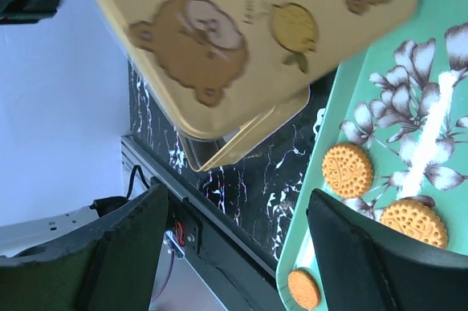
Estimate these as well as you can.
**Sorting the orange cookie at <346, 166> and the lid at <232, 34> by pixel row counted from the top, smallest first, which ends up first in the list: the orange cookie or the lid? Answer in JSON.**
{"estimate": "the lid"}

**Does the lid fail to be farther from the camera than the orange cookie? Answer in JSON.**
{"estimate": "yes"}

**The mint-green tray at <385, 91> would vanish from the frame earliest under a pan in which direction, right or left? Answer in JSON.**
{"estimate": "left"}

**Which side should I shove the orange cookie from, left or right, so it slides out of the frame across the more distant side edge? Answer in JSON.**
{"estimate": "right"}

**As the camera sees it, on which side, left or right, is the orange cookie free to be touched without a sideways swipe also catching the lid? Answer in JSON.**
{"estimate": "right"}

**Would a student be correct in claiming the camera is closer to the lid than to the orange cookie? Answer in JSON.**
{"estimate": "yes"}

